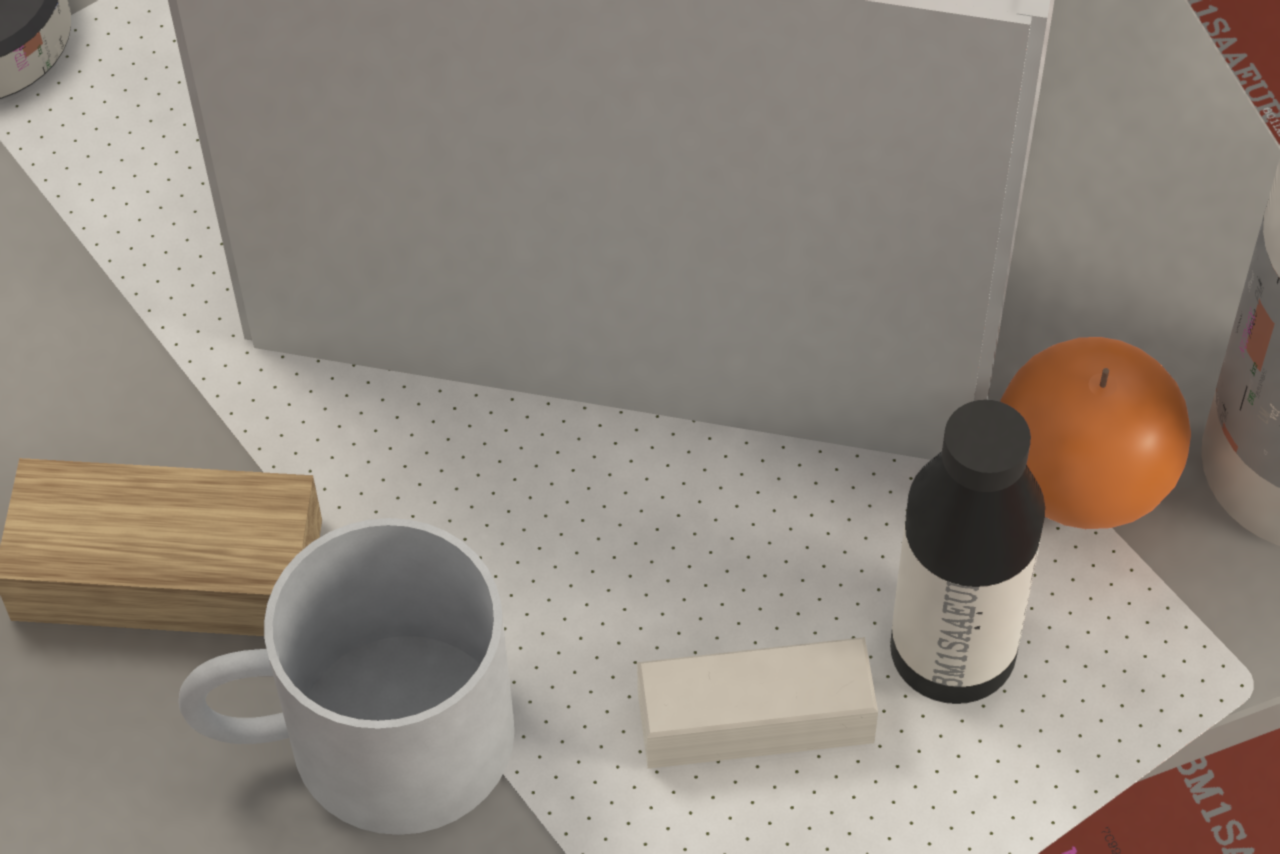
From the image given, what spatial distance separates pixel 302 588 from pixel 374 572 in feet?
0.111

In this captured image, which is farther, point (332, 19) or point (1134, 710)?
point (1134, 710)

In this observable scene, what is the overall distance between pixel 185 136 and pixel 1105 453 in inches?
17.11

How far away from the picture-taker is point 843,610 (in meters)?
1.186

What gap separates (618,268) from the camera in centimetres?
115.1

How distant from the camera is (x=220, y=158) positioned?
1.143 m

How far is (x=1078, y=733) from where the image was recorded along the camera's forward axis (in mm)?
1156

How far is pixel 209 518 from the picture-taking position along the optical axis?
117.2cm

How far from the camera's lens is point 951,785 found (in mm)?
1145

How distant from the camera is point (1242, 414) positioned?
1.156m

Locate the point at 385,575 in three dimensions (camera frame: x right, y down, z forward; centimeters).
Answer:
(-9.6, 5.6, 113.6)

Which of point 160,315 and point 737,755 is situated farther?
point 160,315

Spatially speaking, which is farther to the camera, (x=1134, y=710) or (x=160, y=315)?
(x=160, y=315)

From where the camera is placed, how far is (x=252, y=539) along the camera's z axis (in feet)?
3.827

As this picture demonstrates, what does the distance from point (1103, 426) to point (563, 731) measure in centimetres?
23.9

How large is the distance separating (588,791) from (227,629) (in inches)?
6.24

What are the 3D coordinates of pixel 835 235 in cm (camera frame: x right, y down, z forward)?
(7.2, -7.1, 110.5)
